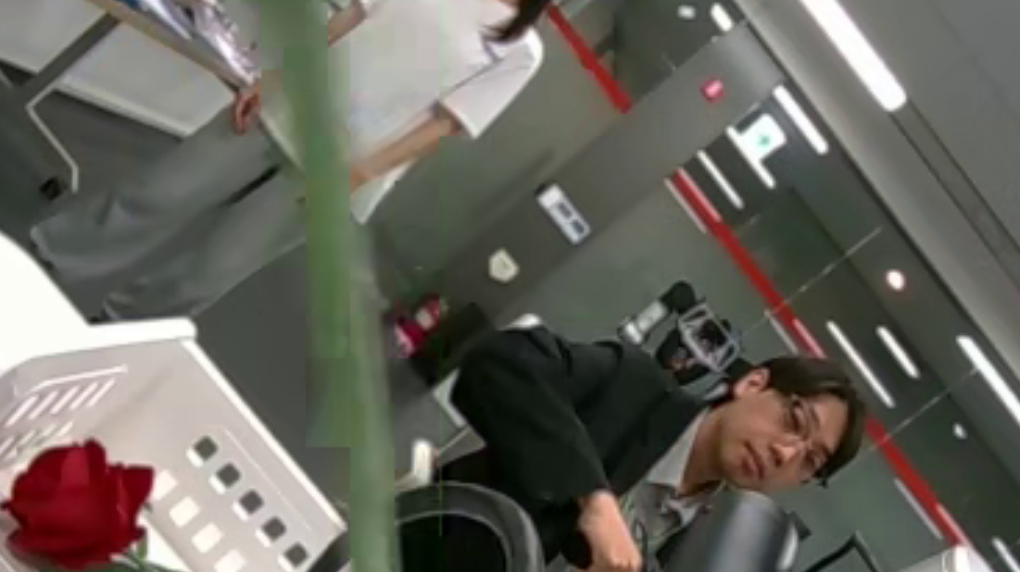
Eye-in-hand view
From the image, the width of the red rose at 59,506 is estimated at 75 millimeters.
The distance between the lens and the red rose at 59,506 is 630 millimeters.
